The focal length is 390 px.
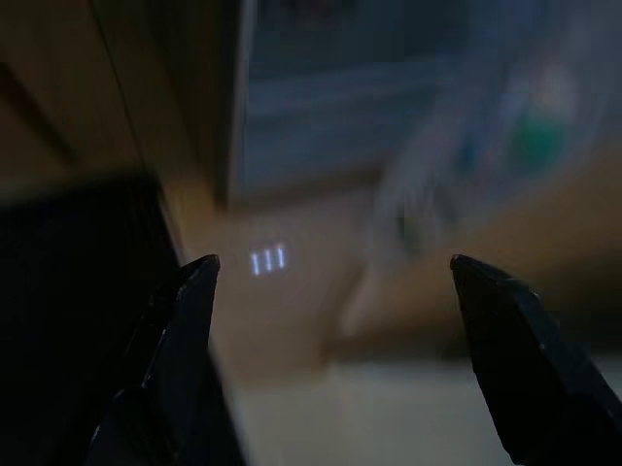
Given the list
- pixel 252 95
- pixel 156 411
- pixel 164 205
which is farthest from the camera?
pixel 164 205

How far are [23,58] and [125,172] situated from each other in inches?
12.98

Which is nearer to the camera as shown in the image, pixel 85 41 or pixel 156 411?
pixel 156 411

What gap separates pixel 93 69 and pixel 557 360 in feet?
3.205

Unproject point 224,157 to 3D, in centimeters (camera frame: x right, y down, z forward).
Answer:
(-13.7, -12.0, 61.4)

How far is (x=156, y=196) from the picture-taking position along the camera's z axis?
75.4 centimetres

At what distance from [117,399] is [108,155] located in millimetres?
824

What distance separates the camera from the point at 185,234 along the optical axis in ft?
2.424

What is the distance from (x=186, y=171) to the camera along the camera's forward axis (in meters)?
0.791

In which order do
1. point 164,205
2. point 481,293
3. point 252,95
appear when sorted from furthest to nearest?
point 164,205
point 252,95
point 481,293

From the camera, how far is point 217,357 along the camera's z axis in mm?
660

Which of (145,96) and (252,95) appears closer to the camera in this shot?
(252,95)

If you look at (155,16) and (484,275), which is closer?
(484,275)

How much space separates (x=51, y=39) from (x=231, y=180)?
21.15 inches

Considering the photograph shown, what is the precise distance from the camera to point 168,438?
69 millimetres

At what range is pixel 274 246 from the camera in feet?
2.570

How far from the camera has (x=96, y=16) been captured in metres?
0.846

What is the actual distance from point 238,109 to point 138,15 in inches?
23.85

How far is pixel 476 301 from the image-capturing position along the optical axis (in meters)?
0.095

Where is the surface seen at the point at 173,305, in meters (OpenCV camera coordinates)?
(-0.028, 0.014, 0.078)

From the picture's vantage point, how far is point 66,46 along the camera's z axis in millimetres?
818

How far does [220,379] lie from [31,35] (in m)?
0.805

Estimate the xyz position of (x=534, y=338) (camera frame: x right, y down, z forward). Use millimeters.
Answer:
(41, 19, 72)
